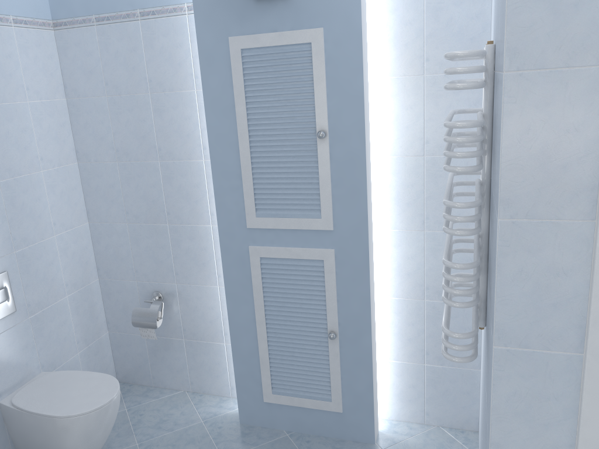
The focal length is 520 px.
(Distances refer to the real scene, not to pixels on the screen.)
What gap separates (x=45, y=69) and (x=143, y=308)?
51.2 inches

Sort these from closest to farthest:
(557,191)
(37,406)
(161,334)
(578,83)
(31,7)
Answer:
(578,83), (557,191), (37,406), (31,7), (161,334)

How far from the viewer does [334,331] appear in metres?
2.34

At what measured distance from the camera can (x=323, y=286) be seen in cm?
231

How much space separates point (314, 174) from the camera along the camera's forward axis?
218 cm

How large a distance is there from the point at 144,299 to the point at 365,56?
178 centimetres

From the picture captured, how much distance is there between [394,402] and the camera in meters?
2.58

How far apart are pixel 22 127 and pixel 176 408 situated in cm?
164

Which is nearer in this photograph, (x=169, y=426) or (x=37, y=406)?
(x=37, y=406)

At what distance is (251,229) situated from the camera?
2.34m

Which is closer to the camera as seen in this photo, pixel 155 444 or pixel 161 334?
pixel 155 444

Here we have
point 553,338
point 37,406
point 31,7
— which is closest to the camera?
point 553,338

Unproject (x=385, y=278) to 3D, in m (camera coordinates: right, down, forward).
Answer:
(0.40, 0.25, 2.42)

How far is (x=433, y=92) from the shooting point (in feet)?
6.99

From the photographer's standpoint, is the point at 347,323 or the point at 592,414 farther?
the point at 347,323

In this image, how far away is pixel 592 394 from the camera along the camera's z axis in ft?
4.10

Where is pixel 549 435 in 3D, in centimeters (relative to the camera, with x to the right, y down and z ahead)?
(64, 54, 133)

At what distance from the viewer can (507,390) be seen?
133cm

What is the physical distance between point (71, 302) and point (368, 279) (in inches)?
63.2

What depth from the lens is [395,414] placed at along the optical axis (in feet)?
8.54

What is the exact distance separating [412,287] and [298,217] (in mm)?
633

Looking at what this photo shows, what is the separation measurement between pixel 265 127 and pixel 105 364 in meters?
1.79

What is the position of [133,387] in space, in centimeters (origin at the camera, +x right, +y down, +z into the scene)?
(-98, 96, 306)
